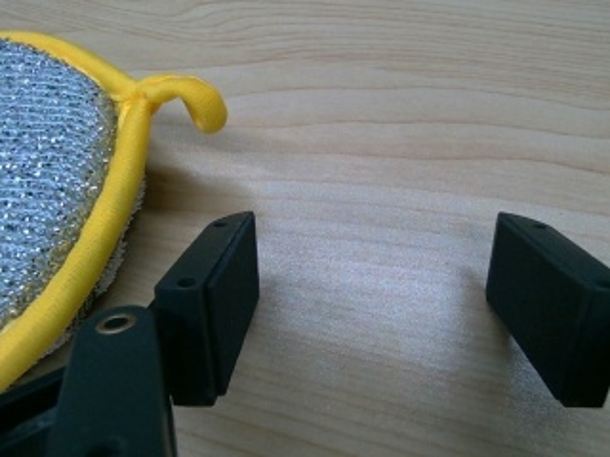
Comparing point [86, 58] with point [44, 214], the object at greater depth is point [86, 58].
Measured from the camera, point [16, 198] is 9cm away.
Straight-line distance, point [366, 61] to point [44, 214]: 11cm.
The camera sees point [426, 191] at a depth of 12cm.
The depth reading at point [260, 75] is 15cm.
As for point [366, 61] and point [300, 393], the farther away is point [366, 61].
